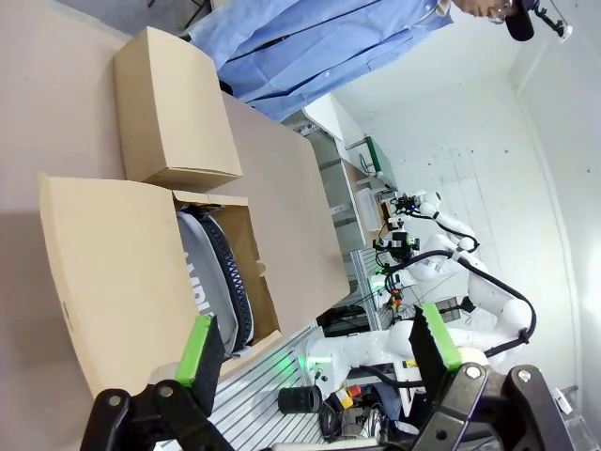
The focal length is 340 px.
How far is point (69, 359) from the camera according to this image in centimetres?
29.9

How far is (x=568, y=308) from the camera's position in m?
2.588

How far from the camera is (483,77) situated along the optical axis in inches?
118.73

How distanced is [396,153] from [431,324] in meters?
3.636

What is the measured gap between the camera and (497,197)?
303.8cm

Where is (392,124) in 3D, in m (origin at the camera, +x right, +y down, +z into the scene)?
(1.005, -1.163, 3.533)

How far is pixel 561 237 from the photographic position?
2.701 meters

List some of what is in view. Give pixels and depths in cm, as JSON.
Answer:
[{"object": "box", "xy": [104, 283], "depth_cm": 26.7}]

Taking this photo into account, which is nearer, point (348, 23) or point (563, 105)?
point (348, 23)

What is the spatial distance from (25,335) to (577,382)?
408.6 cm

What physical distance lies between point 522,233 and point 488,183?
0.615 meters

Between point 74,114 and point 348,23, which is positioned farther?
point 348,23

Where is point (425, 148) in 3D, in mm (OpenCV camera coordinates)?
(1328, -864, 3380)

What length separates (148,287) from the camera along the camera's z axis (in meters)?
0.321

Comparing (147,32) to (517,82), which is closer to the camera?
(147,32)

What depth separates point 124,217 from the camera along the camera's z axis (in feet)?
1.039

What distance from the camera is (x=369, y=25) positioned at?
70.4 cm

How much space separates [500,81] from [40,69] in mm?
3968
